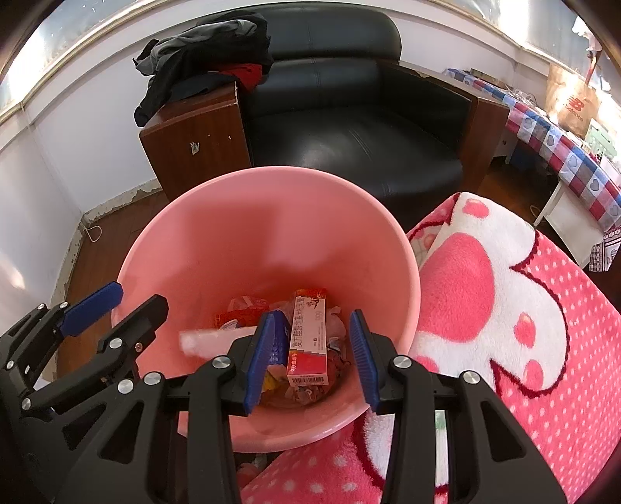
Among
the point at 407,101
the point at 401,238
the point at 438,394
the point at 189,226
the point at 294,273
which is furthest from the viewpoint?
the point at 407,101

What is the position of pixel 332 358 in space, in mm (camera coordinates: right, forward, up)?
(24, 258, -119)

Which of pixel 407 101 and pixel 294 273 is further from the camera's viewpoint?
pixel 407 101

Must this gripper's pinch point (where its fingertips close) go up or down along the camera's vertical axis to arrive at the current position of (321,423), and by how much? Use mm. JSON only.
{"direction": "down", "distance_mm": 43}

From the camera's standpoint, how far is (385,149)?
555mm

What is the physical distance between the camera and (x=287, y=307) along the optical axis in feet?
1.067

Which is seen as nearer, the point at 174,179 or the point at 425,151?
the point at 174,179

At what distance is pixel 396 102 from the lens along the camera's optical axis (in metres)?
0.676

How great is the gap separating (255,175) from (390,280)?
0.150m

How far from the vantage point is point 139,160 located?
0.928 meters

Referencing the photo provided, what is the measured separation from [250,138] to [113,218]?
3.405ft

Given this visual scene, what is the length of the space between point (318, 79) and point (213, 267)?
29.86 inches

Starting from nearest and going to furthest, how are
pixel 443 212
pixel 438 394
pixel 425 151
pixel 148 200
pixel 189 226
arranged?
pixel 438 394
pixel 189 226
pixel 443 212
pixel 425 151
pixel 148 200

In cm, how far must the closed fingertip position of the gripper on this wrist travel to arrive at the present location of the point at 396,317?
5.1

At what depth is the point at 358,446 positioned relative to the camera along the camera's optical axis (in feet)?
0.322

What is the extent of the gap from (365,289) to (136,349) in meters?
0.187

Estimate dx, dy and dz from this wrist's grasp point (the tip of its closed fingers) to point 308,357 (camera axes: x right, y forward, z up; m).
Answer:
(-0.004, 0.100, -0.067)

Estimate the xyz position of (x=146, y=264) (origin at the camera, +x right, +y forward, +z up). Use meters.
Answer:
(-0.143, 0.171, -0.007)

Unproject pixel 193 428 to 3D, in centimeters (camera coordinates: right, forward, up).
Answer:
(-3.2, 4.6, -4.7)

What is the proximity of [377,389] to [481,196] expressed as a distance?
129.0 centimetres

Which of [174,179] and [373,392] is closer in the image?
[373,392]

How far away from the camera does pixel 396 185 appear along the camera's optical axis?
1.663ft

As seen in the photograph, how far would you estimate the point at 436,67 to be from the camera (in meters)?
0.940

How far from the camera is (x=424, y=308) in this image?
15.3 cm

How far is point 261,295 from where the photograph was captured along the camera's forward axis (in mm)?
331

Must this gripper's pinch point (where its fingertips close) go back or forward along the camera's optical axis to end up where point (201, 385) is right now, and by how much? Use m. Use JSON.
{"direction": "back", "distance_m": 0.066}

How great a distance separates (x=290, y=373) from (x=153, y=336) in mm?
148
